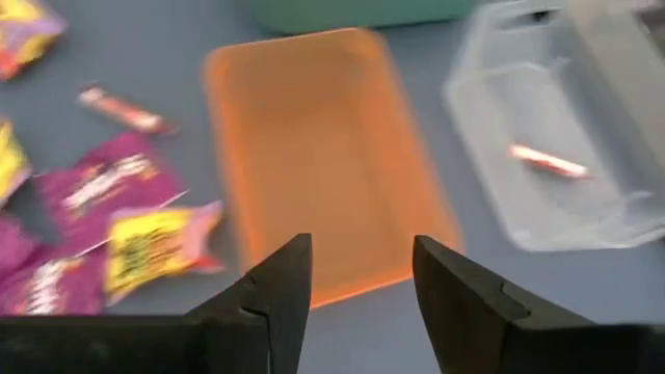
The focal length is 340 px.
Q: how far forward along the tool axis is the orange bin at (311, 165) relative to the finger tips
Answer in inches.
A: 6.9 inches
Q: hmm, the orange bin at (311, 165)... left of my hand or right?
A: left
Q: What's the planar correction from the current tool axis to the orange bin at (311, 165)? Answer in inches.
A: 1.2 inches left / 1.0 inches down
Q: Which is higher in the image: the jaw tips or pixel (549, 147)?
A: pixel (549, 147)
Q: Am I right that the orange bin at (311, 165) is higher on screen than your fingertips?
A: yes
